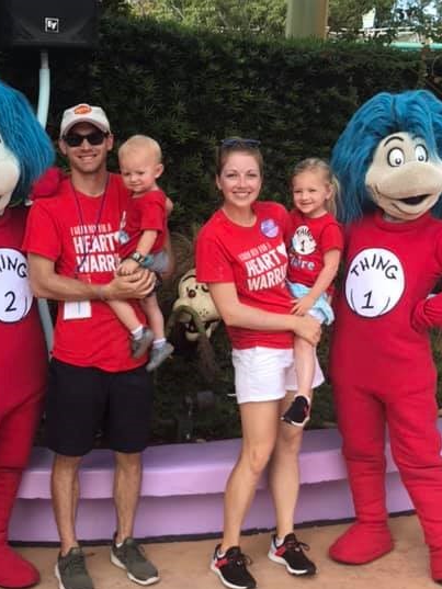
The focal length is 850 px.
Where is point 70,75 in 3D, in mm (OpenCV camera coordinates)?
(-759, -1107, 4248)

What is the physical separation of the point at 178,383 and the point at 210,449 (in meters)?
0.88

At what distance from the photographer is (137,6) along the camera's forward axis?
104ft

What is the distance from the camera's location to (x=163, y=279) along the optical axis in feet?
9.97

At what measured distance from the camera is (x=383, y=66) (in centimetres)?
529

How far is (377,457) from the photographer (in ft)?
10.4

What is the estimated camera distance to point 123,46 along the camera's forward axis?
4388mm

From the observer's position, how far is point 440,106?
3.09 meters

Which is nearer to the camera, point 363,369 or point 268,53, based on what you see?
point 363,369

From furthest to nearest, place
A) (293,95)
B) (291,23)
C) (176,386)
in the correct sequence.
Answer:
(291,23)
(293,95)
(176,386)

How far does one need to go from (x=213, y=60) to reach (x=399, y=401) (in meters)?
2.43

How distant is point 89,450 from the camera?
9.62ft

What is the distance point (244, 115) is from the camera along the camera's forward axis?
4.90m

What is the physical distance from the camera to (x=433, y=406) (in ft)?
10.0

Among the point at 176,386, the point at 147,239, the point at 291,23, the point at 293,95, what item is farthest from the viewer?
the point at 291,23

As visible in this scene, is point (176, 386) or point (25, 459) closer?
point (25, 459)

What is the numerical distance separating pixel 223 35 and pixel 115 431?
8.80ft

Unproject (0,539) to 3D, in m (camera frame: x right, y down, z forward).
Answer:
(-0.78, 0.86, 2.95)

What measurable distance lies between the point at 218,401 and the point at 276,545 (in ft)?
3.32

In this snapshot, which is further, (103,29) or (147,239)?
(103,29)

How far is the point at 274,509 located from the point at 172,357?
3.79ft

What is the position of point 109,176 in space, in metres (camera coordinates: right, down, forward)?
(-0.38, -0.41, 2.90)

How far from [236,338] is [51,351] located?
701 mm
